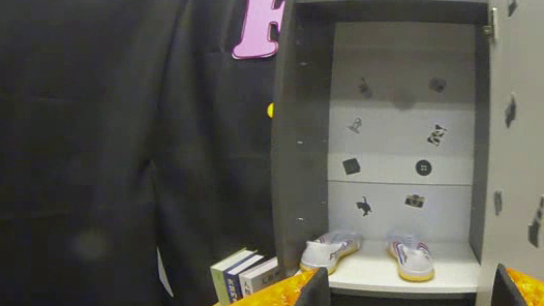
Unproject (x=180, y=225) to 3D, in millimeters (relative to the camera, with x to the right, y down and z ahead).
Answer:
(-326, 267, 1094)

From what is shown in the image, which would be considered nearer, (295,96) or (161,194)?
(295,96)

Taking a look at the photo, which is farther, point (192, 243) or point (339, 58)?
point (192, 243)

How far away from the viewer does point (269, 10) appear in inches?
38.48

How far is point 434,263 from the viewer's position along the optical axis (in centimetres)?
57.8

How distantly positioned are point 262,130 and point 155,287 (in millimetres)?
719

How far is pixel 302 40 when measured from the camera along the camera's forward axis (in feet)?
2.017

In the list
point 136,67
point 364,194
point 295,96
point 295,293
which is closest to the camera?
point 295,293

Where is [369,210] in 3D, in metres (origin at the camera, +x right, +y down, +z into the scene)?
(0.224, 0.157, 0.768)

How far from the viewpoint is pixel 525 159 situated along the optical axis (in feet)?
0.898

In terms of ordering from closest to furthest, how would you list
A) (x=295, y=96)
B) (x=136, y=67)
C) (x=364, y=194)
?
(x=295, y=96) → (x=364, y=194) → (x=136, y=67)

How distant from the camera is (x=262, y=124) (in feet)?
3.201

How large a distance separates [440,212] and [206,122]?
74.7 cm

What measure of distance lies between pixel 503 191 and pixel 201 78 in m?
0.955

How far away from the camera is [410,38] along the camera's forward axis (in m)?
0.724

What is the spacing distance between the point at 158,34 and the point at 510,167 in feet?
3.695

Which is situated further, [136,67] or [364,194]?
[136,67]

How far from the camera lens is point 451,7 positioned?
0.496 metres

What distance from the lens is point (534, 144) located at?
0.830ft

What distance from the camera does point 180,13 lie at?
1113mm

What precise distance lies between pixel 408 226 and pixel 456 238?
0.397ft

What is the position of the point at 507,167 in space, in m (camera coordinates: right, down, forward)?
(0.277, 0.024, 0.333)

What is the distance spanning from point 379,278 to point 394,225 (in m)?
0.231
